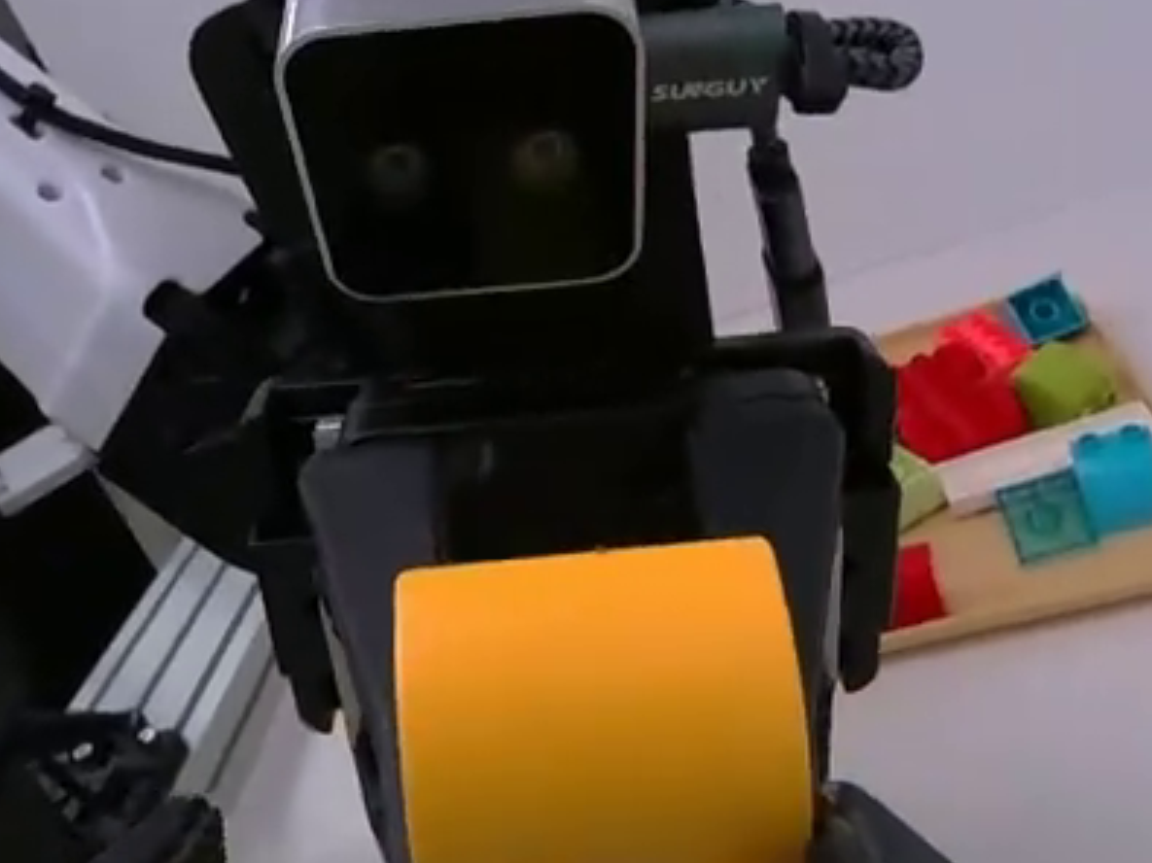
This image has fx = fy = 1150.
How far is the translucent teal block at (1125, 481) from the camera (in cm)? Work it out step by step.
Physical size ≈ 4.4 cm
Endpoints: (1109, 429), (1140, 530)
Size in the image = √((1140 − 1109)² + (530 − 429)²) = 106 px
Distance from the camera = focal length × physical size ÷ size in the image = 1150 × 4.4 ÷ 106 = 47.7 cm
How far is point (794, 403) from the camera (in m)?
0.157
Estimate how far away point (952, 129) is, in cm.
76.1
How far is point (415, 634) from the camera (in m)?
0.090
